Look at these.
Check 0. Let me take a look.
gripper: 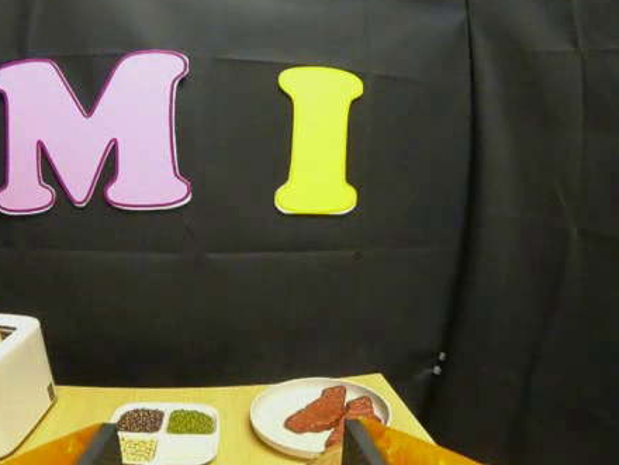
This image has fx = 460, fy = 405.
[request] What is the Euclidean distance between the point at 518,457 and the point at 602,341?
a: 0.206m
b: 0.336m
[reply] b
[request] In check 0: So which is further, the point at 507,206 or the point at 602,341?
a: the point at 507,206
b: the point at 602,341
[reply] a
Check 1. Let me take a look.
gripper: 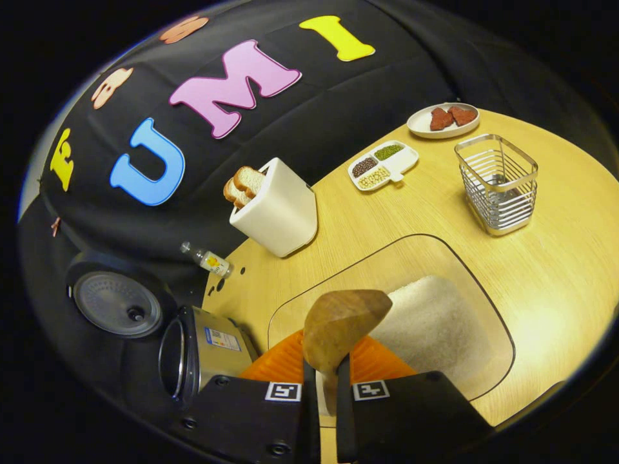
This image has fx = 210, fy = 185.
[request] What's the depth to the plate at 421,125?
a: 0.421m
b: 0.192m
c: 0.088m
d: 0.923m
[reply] a
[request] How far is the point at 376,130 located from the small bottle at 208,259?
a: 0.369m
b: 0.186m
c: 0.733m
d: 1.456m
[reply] c
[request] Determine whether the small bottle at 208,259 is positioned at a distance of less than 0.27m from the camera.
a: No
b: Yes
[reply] a
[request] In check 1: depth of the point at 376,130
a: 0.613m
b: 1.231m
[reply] a
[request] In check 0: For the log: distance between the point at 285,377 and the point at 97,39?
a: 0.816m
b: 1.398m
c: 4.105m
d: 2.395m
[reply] a
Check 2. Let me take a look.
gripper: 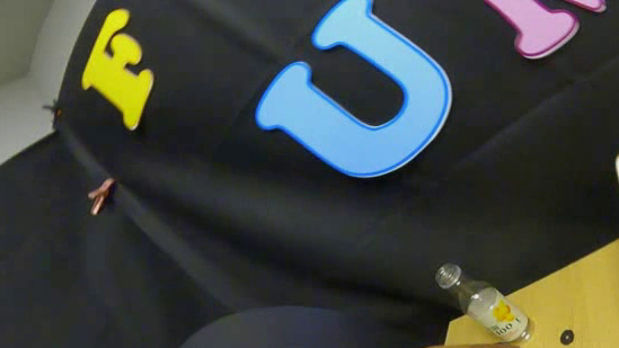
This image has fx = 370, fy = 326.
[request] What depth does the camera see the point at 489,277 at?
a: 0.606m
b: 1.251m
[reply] a
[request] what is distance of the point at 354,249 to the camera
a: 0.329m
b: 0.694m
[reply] b
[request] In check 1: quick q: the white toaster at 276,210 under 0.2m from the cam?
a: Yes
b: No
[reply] b
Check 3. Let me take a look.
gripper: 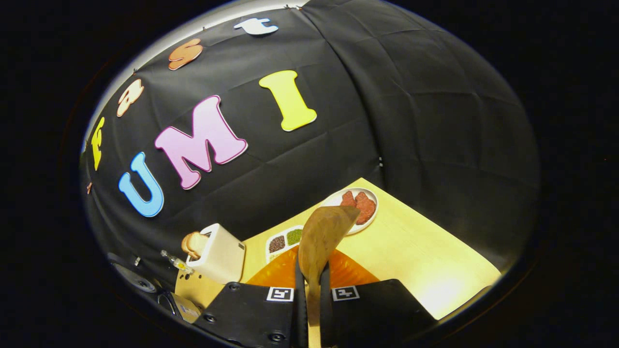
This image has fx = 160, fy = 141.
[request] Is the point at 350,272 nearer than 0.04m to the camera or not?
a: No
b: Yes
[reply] a
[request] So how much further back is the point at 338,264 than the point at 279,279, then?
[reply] 0.020m
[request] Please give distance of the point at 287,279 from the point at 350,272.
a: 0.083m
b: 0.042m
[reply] b
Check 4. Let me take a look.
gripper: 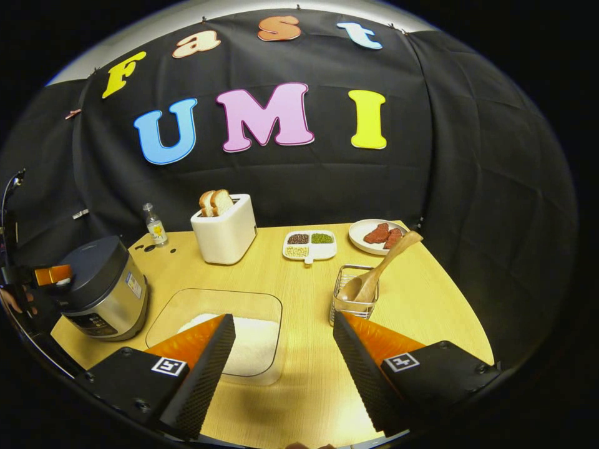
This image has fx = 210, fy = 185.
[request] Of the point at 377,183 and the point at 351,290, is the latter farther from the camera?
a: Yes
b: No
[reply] b
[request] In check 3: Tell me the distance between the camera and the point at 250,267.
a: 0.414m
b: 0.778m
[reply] a
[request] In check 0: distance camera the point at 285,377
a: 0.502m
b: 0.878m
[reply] b
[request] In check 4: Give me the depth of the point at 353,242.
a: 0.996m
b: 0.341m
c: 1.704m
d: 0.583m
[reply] d
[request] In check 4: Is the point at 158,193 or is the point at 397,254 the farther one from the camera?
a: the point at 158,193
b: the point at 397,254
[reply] a
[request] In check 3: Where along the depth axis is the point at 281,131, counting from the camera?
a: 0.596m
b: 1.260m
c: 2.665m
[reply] a
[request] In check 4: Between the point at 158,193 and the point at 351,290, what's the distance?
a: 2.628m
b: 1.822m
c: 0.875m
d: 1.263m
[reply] c
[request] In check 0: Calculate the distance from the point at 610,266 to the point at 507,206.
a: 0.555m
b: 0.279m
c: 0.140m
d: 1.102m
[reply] b
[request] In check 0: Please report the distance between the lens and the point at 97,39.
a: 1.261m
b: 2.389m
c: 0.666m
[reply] c
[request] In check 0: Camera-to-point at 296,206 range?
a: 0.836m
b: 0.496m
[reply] a
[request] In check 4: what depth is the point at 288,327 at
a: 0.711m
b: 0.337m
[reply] b
